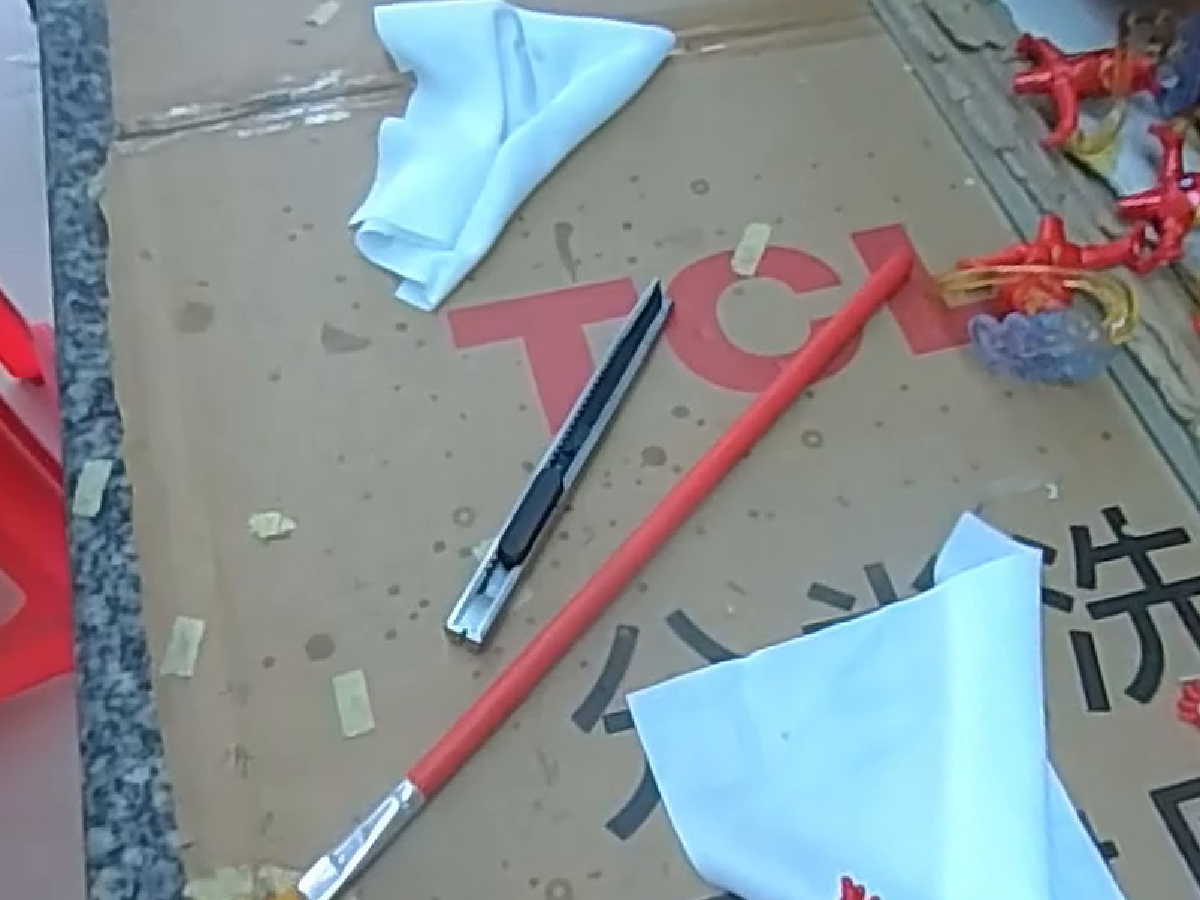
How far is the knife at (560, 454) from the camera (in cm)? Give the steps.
Edge pixels: (663, 286), (457, 645)
Actual size across the view: about 11.2 cm
Apparent size = sqrt((663 - 457)^2 + (645 - 286)^2) = 414 px
Focal length: about 1150 px
Distance = focal length * actual size / apparent size = 1150 * 11.2 / 414 = 31.1 cm
